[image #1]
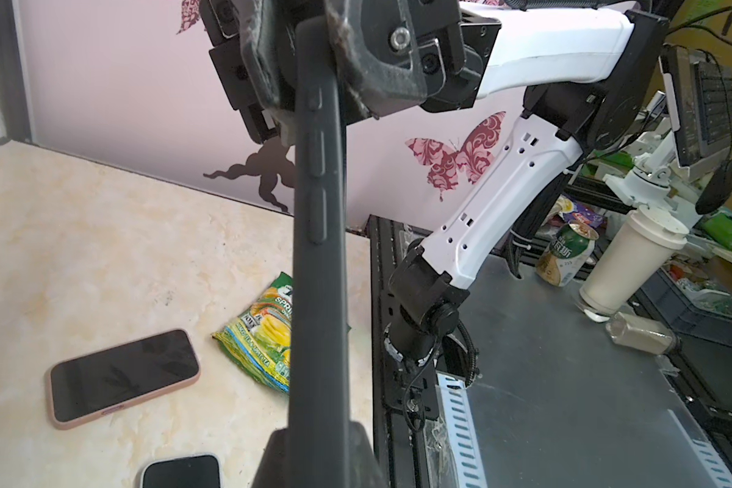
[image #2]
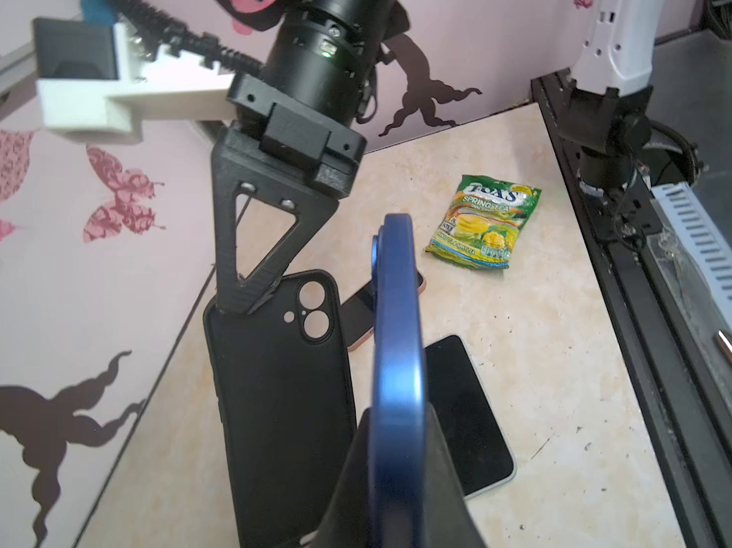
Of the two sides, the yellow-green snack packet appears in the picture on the right.
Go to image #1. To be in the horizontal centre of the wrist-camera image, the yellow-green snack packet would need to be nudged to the right.
